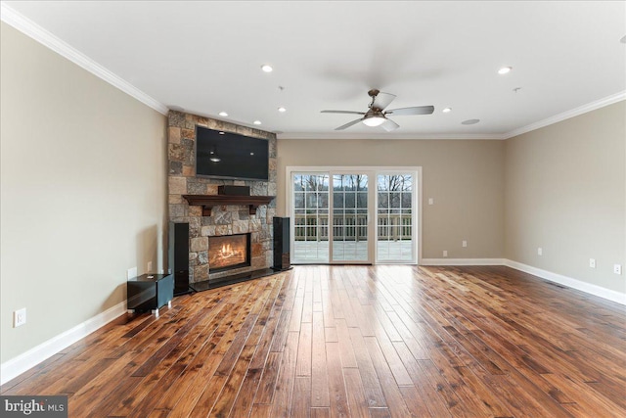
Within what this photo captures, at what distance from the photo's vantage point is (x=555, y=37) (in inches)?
91.7

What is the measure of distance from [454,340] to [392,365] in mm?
807

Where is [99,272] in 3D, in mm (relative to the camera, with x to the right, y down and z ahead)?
(-2277, 677, 2889)

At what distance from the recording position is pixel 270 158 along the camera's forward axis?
541cm

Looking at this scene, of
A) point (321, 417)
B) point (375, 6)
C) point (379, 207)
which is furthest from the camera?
point (379, 207)

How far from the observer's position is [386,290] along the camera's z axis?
4.11 m

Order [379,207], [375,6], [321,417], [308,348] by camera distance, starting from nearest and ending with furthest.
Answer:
[321,417], [375,6], [308,348], [379,207]

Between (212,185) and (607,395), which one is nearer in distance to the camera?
(607,395)

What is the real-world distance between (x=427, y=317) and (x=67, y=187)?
3.90 m

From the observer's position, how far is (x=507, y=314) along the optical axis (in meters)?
3.15

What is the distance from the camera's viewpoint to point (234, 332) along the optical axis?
2.73 m

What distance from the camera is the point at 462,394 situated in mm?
1827

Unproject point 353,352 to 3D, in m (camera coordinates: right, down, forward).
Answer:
(0.35, 1.25, 2.35)

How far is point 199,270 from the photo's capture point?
4.40m

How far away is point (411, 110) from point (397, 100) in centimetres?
63

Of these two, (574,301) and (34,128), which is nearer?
(34,128)

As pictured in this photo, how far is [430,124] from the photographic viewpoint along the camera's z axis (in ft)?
16.5

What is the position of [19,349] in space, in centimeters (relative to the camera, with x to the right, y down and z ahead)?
(-226, 108, 209)

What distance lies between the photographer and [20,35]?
2.10 meters

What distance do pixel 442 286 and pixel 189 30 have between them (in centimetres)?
457

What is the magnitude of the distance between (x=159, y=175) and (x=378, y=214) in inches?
164

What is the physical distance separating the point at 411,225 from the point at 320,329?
12.5 feet

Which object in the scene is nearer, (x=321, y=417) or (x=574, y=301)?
(x=321, y=417)
